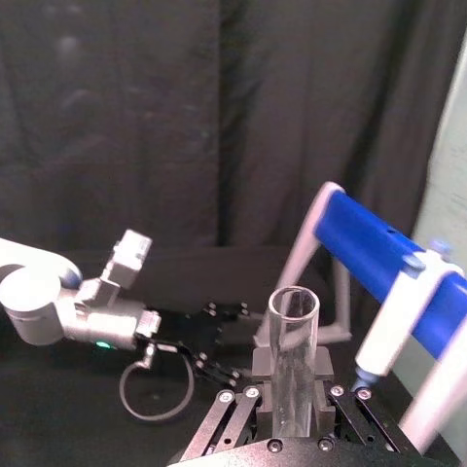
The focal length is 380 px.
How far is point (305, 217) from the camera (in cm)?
93.0
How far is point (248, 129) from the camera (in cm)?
81.3
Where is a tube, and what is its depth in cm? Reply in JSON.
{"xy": [294, 305], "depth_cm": 13.7}
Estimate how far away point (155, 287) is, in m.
0.74
